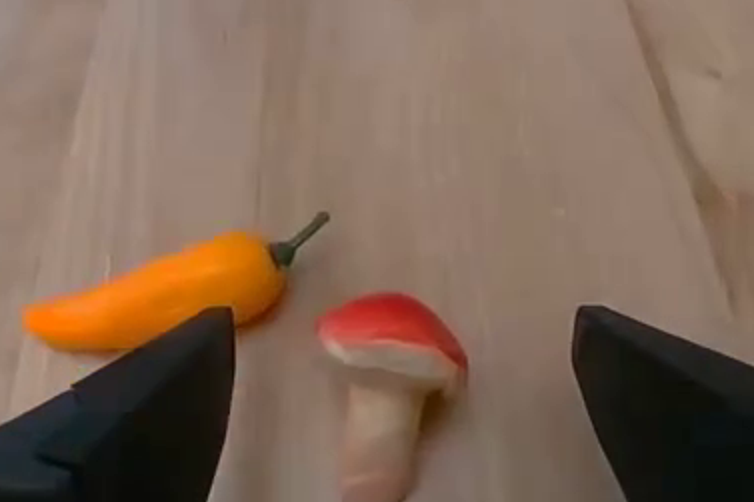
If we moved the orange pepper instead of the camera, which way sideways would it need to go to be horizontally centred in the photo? Right
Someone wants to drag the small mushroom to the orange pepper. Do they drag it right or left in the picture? Left
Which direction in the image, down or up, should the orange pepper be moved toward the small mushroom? Down
